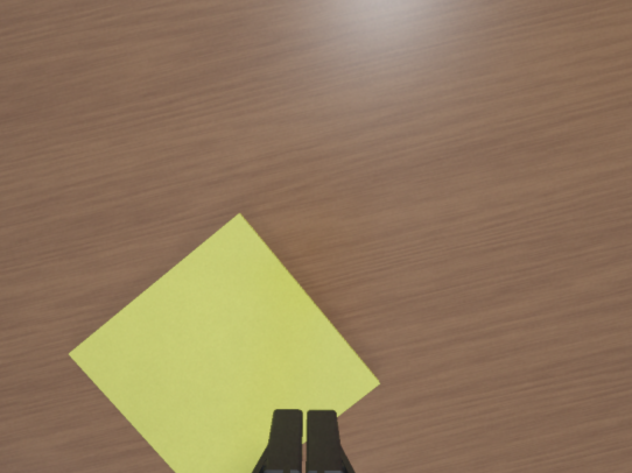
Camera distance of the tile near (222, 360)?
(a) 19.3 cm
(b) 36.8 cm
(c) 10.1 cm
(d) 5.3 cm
(a)

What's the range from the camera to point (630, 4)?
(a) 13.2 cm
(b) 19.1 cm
(b)

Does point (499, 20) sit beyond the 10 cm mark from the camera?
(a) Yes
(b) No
(a)

